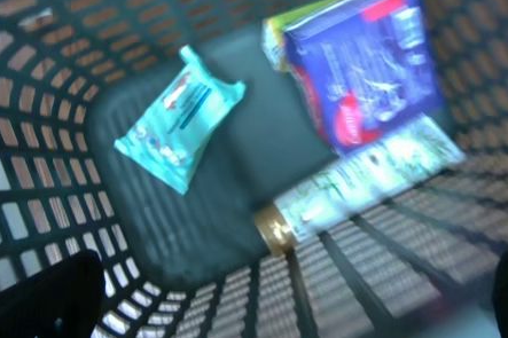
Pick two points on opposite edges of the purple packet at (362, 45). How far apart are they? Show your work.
Physical size ≈ 12.6 cm
Edge pixels: (342, 0), (399, 125)
Size in pixels = √((399 − 342)² + (125 − 0)²) = 137 px
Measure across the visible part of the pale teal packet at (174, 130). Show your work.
Physical size ≈ 11.3 cm
Edge pixels: (148, 169), (212, 77)
Size in pixels = √((212 − 148)² + (169 − 77)²) = 112 px
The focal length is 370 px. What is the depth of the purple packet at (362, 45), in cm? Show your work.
Distance from the camera = focal length × physical size ÷ size in pixels = 370 × 12.6 ÷ 137 = 34.0 cm
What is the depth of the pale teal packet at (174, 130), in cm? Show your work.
Distance from the camera = focal length × physical size ÷ size in pixels = 370 × 11.3 ÷ 112 = 37.3 cm
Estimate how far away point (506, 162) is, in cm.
30.8
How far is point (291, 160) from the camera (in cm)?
39.8
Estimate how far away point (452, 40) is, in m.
0.351
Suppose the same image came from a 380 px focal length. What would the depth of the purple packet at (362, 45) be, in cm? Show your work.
Distance from the camera = focal length × physical size ÷ size in pixels = 380 × 12.6 ÷ 137 = 34.9 cm
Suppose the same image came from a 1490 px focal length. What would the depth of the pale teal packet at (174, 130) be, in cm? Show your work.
Distance from the camera = focal length × physical size ÷ size in pixels = 1490 × 11.3 ÷ 112 = 150.3 cm
